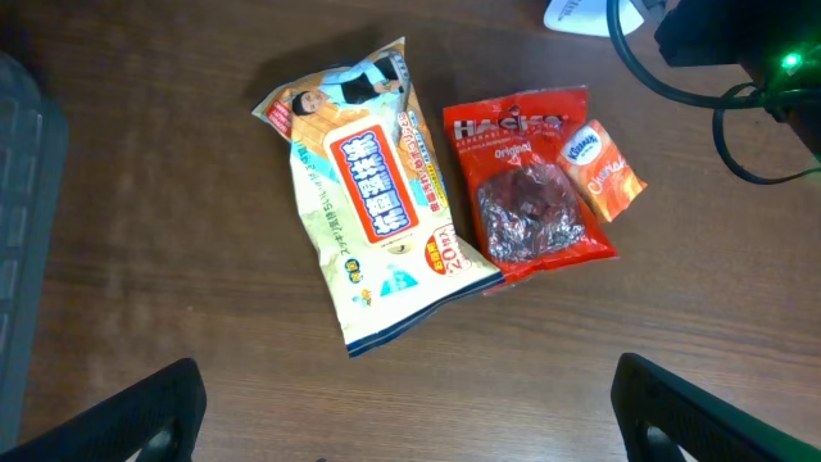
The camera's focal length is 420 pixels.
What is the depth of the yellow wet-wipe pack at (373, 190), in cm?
32.6
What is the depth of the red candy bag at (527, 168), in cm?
34.1
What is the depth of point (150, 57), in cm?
34.8
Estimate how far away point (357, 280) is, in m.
0.33
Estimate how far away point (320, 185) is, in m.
0.32
